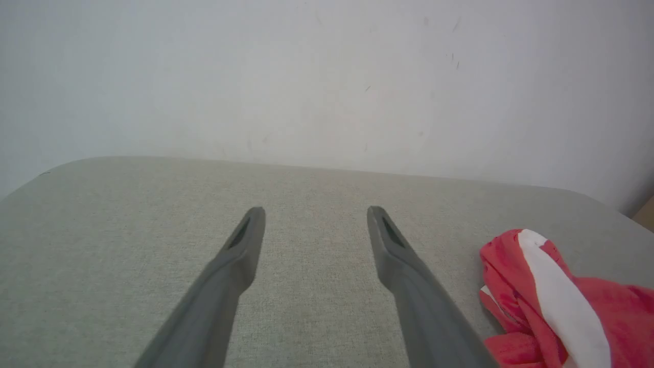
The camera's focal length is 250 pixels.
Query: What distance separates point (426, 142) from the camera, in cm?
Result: about 60.3 centimetres
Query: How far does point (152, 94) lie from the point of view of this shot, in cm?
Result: about 47.6 centimetres
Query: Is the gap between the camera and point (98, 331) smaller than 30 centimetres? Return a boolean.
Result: true
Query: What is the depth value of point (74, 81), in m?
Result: about 0.446 metres
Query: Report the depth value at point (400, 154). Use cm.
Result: about 61.2 centimetres
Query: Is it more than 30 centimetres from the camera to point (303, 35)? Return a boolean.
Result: true
